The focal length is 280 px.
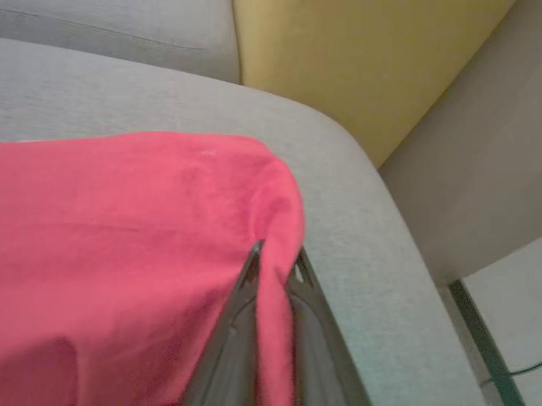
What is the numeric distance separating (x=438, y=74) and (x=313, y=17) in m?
0.208

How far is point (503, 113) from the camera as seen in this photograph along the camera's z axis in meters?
0.397

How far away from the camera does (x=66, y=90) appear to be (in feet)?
0.734

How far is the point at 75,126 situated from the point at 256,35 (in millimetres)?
326

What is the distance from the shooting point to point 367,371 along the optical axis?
0.154m

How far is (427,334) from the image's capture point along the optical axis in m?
0.189

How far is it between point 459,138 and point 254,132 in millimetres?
370

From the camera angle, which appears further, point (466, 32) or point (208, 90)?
point (466, 32)

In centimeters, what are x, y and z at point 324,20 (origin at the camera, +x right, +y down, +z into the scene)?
(6.5, -22.0, 35.0)

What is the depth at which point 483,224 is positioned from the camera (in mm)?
430

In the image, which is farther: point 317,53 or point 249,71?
point 249,71

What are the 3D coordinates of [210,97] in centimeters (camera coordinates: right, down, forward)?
(-6.2, -10.8, 29.5)

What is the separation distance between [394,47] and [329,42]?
0.292 feet

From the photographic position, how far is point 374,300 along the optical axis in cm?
19.0

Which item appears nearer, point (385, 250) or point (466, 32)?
point (385, 250)

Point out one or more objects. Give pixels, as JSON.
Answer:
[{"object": "garment", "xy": [82, 237]}]

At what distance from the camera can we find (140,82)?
0.268m

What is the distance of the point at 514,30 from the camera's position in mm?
390
